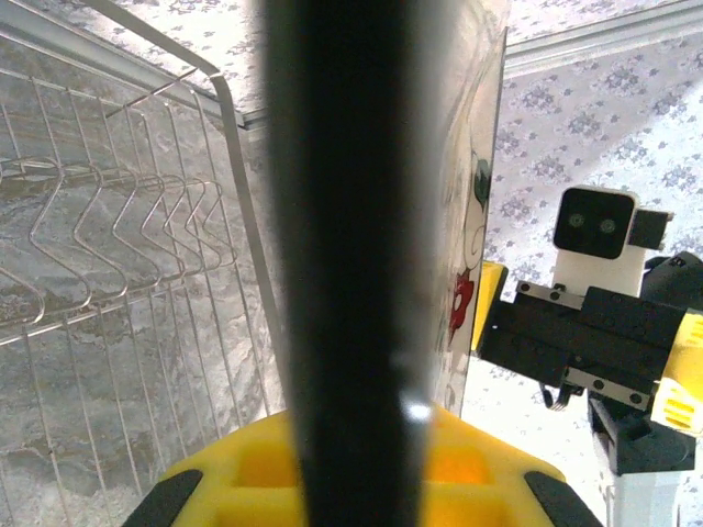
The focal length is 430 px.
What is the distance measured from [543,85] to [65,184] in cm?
69.8

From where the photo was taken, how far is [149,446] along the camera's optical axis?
0.381m

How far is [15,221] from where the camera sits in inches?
11.64

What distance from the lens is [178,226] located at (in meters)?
0.485

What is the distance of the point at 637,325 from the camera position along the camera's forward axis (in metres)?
0.245

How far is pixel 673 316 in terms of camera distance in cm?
23.6

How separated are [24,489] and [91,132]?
283 millimetres

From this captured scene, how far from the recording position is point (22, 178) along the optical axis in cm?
30.6

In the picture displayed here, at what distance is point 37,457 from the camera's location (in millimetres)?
282

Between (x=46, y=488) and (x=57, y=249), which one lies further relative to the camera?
(x=57, y=249)

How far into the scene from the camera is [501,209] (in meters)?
0.747

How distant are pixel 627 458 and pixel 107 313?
0.440 m

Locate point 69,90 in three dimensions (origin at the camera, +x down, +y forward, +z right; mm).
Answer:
(-148, 362, -244)

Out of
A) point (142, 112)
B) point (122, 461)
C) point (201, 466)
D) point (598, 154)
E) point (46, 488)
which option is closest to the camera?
point (201, 466)

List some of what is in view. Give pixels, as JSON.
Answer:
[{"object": "silver wire dish rack", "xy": [110, 275]}, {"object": "square cream flower-printed plate", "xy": [467, 198]}]

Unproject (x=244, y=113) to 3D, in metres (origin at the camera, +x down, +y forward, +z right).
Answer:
(-0.261, 0.744, -0.195)

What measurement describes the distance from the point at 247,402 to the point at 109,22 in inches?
17.75

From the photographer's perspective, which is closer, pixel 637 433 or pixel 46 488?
pixel 46 488
